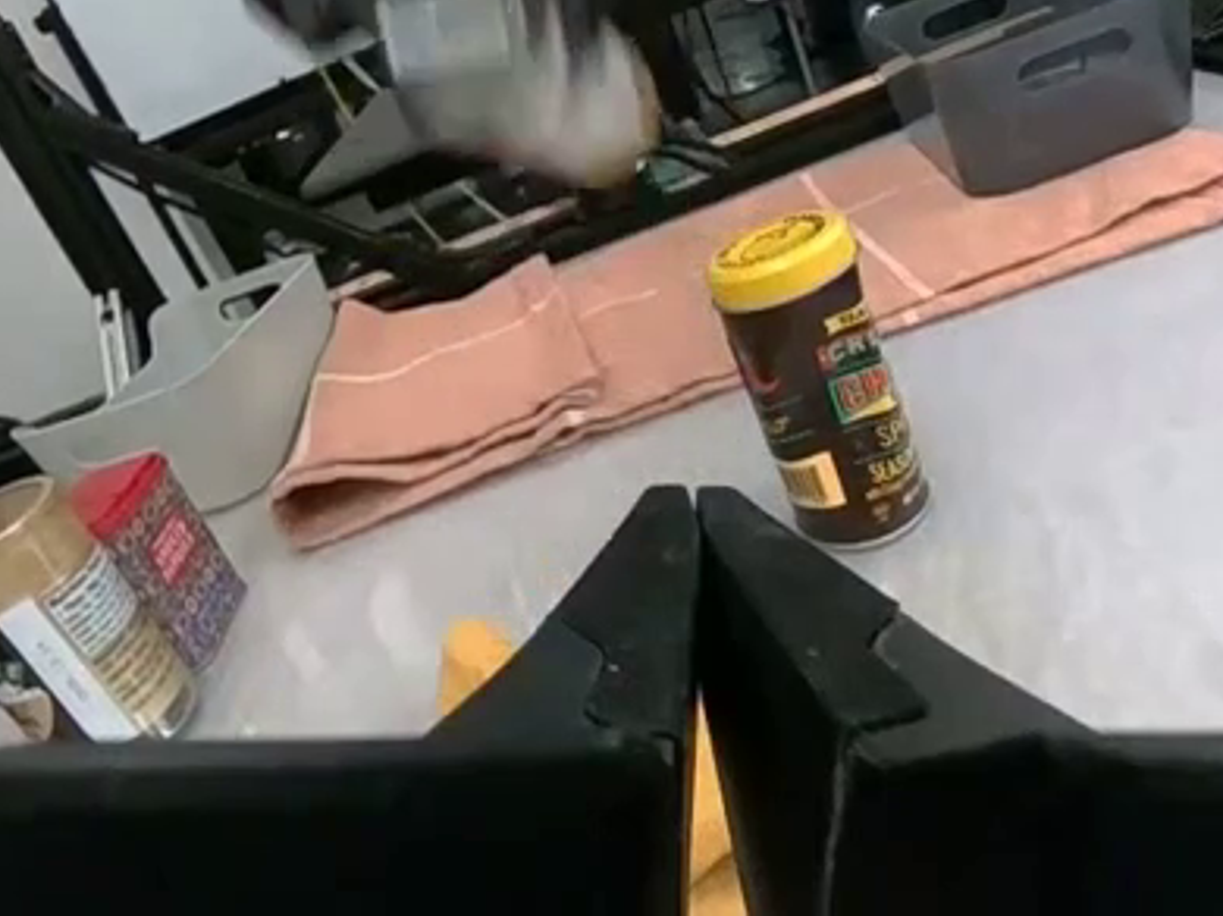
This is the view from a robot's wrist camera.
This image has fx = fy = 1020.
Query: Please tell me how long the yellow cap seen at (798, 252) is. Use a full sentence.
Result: The estimate for the length of the yellow cap seen at (798, 252) is 4.6cm.
